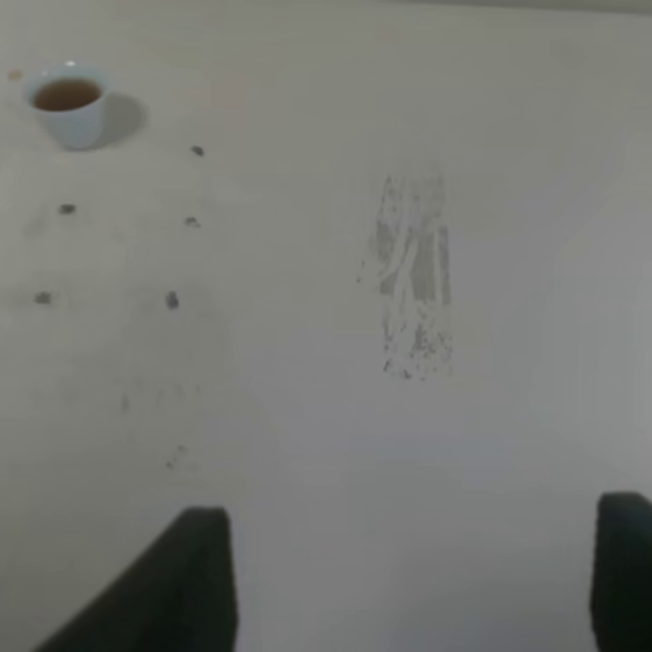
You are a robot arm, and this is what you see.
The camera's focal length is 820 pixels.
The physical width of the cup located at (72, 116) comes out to 5.2 cm.
